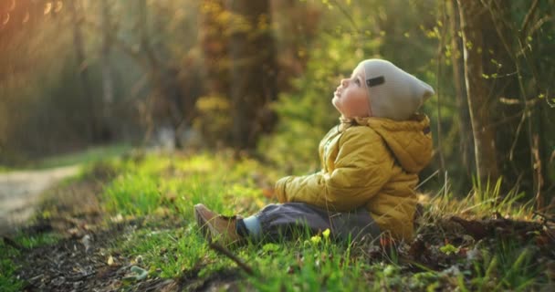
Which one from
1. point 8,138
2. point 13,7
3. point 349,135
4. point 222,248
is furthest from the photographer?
point 8,138

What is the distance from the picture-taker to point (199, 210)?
3.17 m

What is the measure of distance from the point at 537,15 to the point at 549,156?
3.37ft

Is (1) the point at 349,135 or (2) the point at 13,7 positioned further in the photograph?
(2) the point at 13,7

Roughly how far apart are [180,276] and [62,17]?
4.97 metres

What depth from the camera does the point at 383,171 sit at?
10.1 feet

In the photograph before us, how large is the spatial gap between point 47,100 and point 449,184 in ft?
62.3

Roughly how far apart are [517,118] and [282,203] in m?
2.02

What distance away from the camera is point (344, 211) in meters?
3.20

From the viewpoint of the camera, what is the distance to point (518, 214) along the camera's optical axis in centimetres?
351

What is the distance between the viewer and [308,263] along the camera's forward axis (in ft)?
8.13

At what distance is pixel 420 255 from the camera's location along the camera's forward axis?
279 centimetres

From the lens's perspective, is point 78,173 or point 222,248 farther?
point 78,173

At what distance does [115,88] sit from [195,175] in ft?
64.1

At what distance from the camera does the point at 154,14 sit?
37.5ft

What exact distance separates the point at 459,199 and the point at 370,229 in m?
1.44

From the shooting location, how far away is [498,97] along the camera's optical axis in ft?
13.0

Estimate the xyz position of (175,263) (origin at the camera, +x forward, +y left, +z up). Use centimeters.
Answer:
(292, 54, -62)

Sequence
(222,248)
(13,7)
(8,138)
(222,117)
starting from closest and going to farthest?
1. (222,248)
2. (13,7)
3. (222,117)
4. (8,138)

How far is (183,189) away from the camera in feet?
14.9

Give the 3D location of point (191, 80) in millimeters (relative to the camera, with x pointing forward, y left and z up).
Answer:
(12547, 1964, 1486)

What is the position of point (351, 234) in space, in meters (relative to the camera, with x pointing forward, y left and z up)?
(3.12, -0.42, -0.50)

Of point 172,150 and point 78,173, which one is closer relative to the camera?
point 78,173
